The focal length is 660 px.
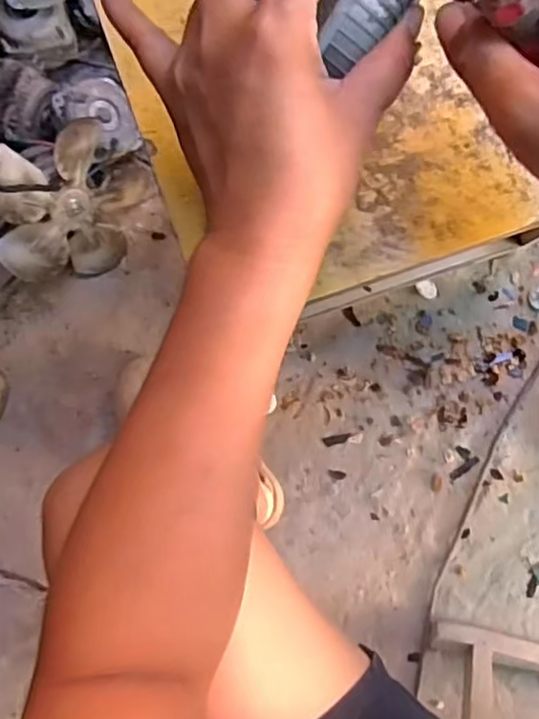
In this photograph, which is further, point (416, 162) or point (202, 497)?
point (416, 162)

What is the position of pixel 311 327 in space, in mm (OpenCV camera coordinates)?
(54, -37, 802)

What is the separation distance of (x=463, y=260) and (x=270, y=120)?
1.650ft

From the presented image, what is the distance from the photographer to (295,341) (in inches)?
31.90

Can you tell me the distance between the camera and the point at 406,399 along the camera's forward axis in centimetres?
78.2

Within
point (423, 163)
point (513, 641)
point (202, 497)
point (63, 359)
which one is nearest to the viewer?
point (202, 497)

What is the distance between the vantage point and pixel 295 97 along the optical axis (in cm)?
25.7

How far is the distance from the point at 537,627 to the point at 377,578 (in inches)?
7.96

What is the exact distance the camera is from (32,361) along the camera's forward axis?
844 mm

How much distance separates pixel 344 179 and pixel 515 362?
1.878 ft

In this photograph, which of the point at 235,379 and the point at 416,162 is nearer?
the point at 235,379

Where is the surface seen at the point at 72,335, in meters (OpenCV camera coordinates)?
(-0.237, -0.027, 0.831)

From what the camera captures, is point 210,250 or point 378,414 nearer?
point 210,250

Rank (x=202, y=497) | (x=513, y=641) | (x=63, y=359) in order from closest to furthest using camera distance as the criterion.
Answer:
(x=202, y=497) → (x=513, y=641) → (x=63, y=359)

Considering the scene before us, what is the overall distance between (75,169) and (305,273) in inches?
20.43

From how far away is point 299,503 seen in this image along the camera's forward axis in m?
0.795

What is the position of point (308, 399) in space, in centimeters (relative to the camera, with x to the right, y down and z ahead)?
(5.0, 5.0, 79.7)

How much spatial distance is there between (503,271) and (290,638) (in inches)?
22.16

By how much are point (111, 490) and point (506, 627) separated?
0.651 meters

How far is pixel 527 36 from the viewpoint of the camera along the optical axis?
0.829 feet

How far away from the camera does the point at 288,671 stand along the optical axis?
364mm

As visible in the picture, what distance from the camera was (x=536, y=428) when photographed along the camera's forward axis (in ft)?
2.523

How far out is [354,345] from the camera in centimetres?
79.3
